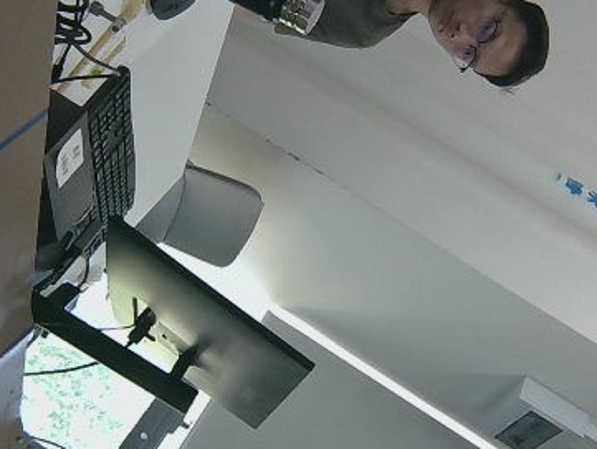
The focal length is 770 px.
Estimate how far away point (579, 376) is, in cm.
241.0
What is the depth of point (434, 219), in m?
2.374
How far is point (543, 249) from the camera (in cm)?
241.8
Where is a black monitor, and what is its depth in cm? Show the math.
Location: (230, 357)
Opposite edges: (107, 264), (284, 398)
Size in pixels = sqrt((284 - 107)^2 + (398 - 264)^2) = 222 px
Actual size: about 31.4 cm
Depth = focal length * actual size / size in pixels = 770 * 31.4 / 222 = 108.9 cm
